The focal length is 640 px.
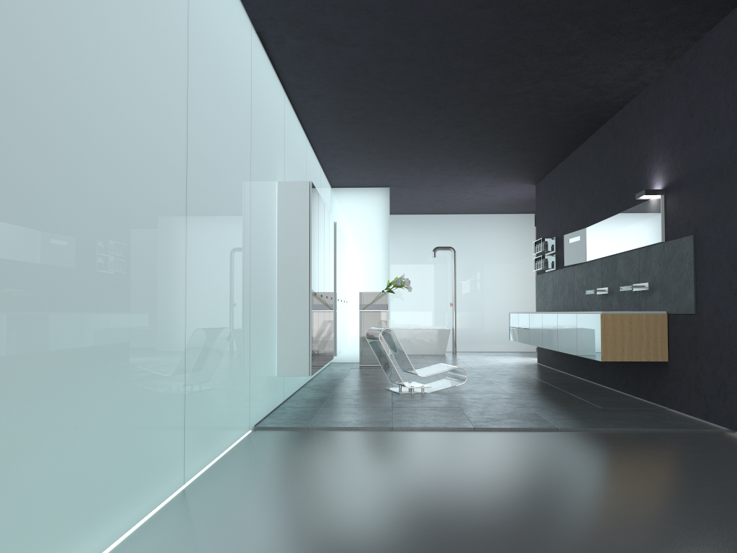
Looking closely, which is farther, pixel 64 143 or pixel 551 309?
pixel 551 309

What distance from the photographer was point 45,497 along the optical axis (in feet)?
7.88

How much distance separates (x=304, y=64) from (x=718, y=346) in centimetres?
509

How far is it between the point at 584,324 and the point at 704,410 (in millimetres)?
1764

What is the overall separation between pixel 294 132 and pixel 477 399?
13.9ft

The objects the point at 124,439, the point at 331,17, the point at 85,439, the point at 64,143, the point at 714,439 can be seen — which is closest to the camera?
the point at 64,143

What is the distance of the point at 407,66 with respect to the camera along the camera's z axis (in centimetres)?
704

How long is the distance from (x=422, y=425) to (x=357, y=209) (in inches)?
327

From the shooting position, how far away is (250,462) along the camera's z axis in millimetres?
4656

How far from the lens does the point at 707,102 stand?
20.4 feet

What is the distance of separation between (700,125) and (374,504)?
5.12m

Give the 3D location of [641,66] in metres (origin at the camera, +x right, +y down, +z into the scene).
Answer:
(3.02, -2.47, 7.05)

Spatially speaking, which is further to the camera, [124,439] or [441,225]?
[441,225]

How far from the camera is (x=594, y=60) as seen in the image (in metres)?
6.89

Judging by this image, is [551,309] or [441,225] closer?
[551,309]

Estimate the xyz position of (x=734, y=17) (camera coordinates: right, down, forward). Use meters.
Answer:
(3.28, -2.44, 5.72)

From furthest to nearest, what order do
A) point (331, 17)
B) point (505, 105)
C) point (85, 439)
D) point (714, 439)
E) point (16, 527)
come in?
point (505, 105) → point (331, 17) → point (714, 439) → point (85, 439) → point (16, 527)

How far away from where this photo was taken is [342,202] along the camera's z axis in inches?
542

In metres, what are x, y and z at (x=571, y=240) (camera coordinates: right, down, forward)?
(3.36, -0.83, 10.60)

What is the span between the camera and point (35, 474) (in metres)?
2.34

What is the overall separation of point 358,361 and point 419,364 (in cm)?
135

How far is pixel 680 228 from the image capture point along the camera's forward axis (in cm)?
680

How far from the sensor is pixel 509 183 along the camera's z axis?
44.2 feet
